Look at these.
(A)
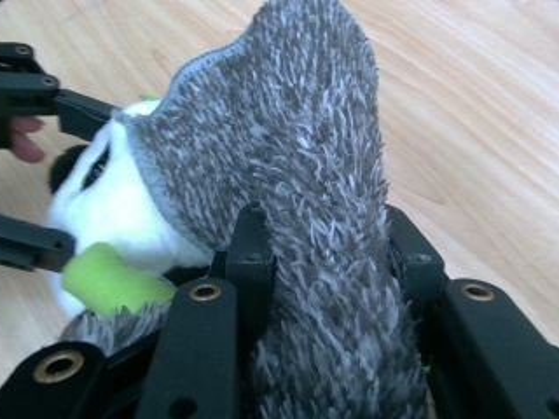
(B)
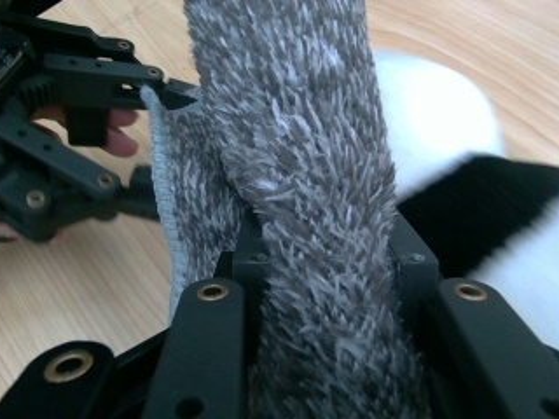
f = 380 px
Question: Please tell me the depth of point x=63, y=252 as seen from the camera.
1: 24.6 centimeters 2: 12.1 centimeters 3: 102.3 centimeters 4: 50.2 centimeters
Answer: 1

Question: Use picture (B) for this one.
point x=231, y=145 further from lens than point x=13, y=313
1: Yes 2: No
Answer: 2

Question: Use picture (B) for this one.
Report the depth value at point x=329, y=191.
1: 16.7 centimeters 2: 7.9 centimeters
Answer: 2

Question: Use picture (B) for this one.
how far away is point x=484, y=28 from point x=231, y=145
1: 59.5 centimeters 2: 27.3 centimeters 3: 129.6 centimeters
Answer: 2

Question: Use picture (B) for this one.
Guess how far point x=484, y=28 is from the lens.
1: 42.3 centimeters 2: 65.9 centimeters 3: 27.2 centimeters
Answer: 3

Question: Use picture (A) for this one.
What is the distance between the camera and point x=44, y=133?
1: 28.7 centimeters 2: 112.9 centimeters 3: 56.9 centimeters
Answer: 1

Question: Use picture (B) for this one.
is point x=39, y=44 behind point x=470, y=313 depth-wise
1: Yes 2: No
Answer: 1

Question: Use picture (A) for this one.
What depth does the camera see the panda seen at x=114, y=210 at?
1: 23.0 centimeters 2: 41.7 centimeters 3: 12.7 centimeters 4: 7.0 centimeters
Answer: 3

